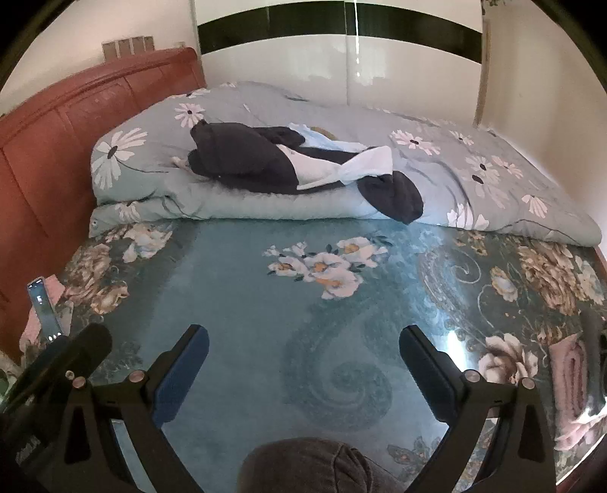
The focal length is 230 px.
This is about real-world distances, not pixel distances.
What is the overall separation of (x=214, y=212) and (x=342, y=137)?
21.52 inches

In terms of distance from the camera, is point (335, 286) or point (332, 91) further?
point (332, 91)

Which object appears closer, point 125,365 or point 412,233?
point 125,365

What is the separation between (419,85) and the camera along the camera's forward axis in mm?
1080

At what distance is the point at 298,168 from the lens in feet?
1.693

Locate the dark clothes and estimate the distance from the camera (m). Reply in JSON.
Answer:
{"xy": [250, 161], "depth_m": 0.492}

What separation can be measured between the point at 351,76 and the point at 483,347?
156.8 centimetres

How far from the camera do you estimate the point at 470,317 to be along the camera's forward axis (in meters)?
0.311

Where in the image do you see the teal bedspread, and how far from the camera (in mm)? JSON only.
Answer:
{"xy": [243, 288], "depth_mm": 394}

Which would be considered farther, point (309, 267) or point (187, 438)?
point (309, 267)

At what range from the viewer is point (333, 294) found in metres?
0.373

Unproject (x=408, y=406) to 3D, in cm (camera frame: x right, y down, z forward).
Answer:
(13.5, 18.9, 24.2)

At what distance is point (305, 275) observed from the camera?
405 millimetres

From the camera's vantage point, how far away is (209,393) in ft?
0.893

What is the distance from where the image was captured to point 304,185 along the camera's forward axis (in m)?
0.497

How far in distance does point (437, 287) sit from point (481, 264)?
142 millimetres

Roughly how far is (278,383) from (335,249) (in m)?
0.260

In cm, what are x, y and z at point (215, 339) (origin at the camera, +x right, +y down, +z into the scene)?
(-13.8, 12.1, 33.2)

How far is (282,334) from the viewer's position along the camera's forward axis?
334 millimetres

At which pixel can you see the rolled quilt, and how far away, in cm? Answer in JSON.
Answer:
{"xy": [235, 207], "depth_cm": 49.3}
